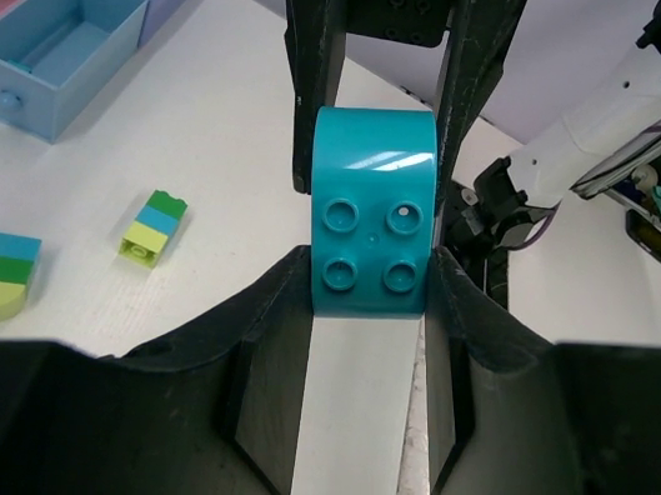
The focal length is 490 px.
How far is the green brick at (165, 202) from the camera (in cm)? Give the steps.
Real size ~ 3.1 cm
Edges: (151, 195), (184, 212)
Size in the image = sqrt((184 - 151)**2 + (212 - 195)**2) = 37 px
Depth = focal length * real size / size in the image = 490 * 3.1 / 37 = 41.1 cm
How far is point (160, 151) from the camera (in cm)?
50.0
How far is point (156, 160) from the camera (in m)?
0.49
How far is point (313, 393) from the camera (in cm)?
44.8
